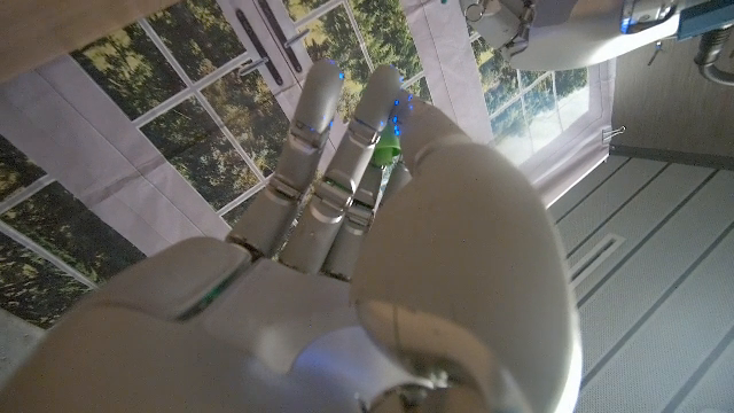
Could you estimate how far the spot at pixel 617,290 is from the camera? Roughly is fine.
1272 mm.
The spot at pixel 327,55 is how far from the camera? Roughly is fine.
528 mm.
The spot at pixel 264,100: more than 1000 mm from the lens or not?
No.
